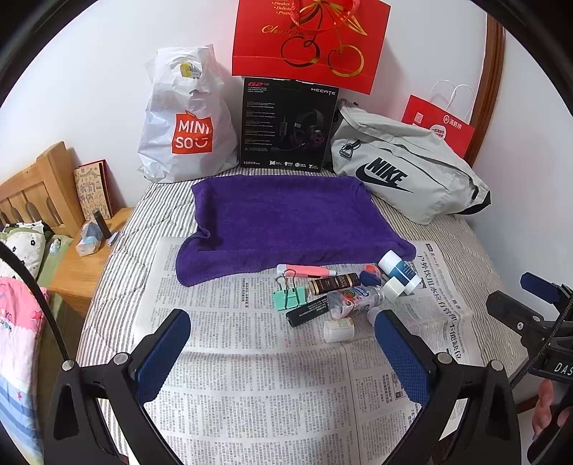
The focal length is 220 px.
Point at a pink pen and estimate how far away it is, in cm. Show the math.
Position in the image: (311, 272)
Opposite edges: (276, 269), (336, 273)
Span in pixels = sqrt((336 - 276)**2 + (273 - 269)**2) = 60 px
Real span ~ 9.1 cm
Depth = focal length * real span / span in pixels = 220 * 9.1 / 60 = 33.4 cm
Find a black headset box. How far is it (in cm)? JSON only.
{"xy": [287, 117], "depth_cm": 43.1}
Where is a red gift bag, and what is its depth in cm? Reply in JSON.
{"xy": [422, 113], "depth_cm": 41.3}
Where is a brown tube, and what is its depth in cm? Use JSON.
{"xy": [325, 284], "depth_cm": 30.8}
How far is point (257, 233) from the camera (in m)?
0.370
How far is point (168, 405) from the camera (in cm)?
17.4
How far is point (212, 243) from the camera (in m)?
0.337
